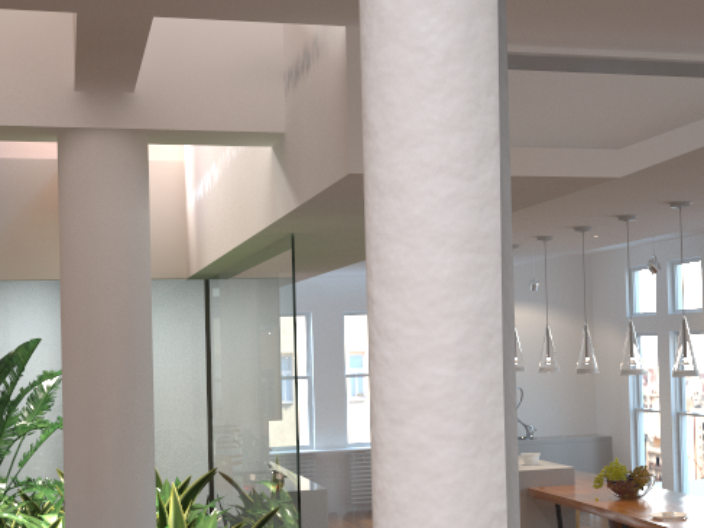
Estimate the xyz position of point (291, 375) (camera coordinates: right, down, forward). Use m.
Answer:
(-0.27, 0.50, 5.79)

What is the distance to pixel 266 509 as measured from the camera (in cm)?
657

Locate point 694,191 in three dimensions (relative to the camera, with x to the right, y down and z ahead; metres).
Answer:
(1.81, -0.38, 6.64)

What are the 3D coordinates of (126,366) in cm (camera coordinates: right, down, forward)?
(-82, 38, 480)

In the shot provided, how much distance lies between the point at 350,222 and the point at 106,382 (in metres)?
1.20

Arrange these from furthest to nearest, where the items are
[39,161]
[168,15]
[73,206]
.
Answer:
[39,161], [73,206], [168,15]

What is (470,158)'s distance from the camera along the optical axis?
88 centimetres

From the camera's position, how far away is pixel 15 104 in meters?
4.75

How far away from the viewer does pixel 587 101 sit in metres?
4.16

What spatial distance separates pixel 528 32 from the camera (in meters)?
3.95

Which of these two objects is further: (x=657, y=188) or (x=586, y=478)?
(x=586, y=478)

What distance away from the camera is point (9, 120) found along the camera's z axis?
15.6ft

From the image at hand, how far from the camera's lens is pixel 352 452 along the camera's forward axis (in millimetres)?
13798

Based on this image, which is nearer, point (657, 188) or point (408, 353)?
point (408, 353)

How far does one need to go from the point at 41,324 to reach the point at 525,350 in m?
6.27

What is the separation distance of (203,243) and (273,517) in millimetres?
2196

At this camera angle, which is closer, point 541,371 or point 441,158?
point 441,158

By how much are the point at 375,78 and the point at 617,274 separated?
12737mm

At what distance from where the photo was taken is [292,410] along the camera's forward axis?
5.76 meters

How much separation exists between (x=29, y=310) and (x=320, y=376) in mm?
5289

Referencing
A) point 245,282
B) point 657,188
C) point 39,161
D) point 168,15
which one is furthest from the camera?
point 39,161

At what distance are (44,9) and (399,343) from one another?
3.03 m

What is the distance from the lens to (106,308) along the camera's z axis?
4.79m
